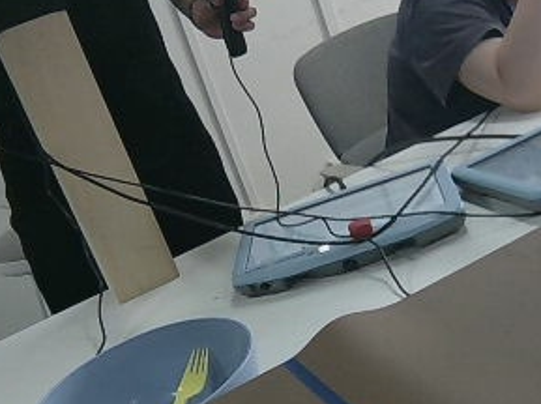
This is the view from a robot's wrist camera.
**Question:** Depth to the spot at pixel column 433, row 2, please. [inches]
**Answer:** 59.2 inches

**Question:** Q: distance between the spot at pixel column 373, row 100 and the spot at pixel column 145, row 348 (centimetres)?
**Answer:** 132.8 centimetres

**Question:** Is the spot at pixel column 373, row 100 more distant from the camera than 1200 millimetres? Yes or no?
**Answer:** Yes

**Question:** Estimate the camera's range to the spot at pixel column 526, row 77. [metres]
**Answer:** 1.362 metres

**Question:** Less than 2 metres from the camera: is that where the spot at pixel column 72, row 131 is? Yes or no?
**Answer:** Yes

